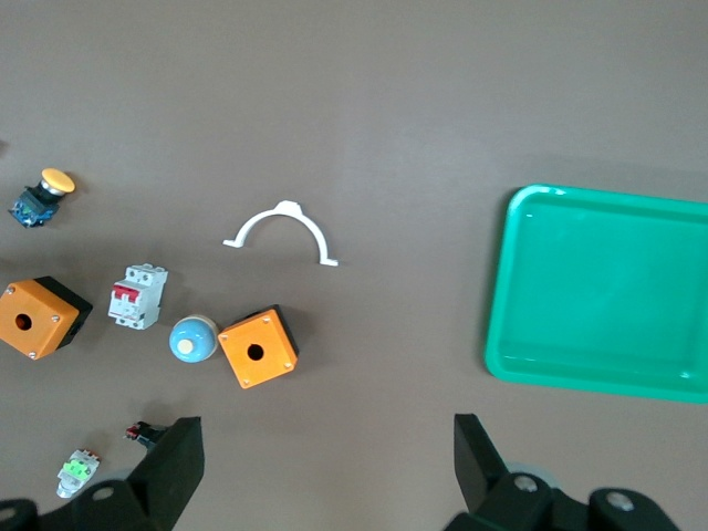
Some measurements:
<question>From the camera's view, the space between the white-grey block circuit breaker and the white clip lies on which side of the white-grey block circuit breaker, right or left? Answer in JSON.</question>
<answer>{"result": "right"}</answer>
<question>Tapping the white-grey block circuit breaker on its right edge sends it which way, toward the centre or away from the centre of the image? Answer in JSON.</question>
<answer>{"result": "away from the centre"}</answer>
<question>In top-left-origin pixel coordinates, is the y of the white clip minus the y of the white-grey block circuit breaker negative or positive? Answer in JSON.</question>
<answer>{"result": "negative"}</answer>
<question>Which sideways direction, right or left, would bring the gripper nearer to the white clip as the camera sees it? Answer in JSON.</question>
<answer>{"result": "left"}</answer>
